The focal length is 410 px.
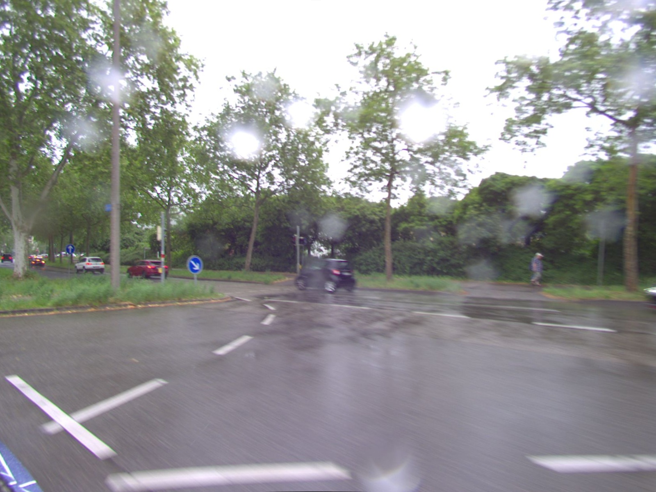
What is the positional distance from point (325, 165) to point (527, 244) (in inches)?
566

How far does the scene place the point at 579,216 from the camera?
2058 centimetres

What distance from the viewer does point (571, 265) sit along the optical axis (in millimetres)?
21747

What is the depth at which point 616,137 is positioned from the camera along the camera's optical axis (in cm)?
1651

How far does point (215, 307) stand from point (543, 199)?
1963 cm

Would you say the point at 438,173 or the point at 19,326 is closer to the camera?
the point at 19,326

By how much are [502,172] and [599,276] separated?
8.26 meters

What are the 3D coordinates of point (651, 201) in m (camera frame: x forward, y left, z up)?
(17.96, -13.94, 1.86)

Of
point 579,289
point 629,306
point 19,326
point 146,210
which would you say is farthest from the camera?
point 146,210

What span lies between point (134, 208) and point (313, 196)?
22092mm

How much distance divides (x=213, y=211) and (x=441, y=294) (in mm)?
21674

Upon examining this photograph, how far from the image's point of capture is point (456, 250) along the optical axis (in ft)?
86.0

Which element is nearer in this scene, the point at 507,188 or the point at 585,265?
the point at 585,265

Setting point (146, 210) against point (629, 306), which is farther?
point (146, 210)

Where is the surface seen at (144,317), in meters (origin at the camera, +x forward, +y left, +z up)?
(12.65, 5.72, -2.16)

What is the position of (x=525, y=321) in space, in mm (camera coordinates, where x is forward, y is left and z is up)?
(22768, -10845, -4037)

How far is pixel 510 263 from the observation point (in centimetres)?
2319

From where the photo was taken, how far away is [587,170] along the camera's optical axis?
67.1 feet

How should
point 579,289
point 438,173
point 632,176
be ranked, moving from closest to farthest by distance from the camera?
point 632,176 < point 579,289 < point 438,173

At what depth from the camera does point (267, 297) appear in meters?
15.9

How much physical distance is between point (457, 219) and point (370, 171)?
7902mm

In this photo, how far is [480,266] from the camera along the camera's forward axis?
24001 millimetres

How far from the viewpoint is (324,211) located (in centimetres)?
3201
